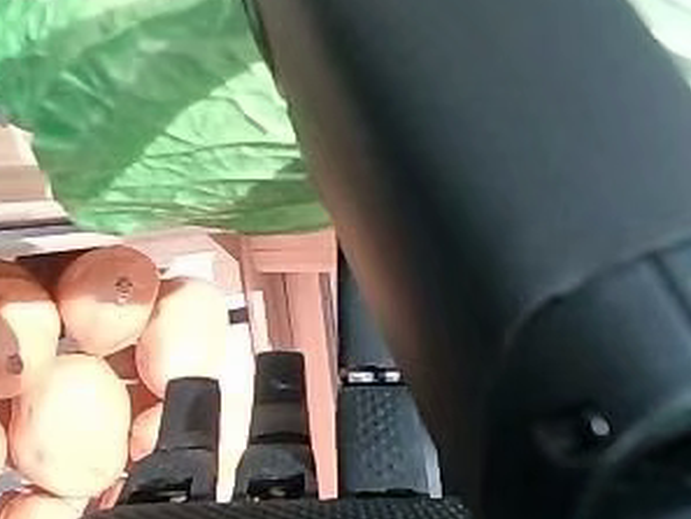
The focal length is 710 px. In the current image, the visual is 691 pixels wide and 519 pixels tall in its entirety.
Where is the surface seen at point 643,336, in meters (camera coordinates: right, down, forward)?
(0.022, 0.006, 0.052)

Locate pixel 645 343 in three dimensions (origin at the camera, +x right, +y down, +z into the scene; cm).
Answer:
(2.2, 0.6, 5.2)

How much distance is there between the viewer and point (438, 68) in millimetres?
65

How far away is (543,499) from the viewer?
0.187ft

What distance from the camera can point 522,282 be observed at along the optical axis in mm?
56

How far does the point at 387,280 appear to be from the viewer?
0.219 feet

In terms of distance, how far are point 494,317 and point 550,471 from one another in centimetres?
1.3

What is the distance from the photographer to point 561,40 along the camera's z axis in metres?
0.063

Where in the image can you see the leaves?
[112, 84]

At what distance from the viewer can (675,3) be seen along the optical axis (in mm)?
117

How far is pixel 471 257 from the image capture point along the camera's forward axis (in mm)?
59

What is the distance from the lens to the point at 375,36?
70mm
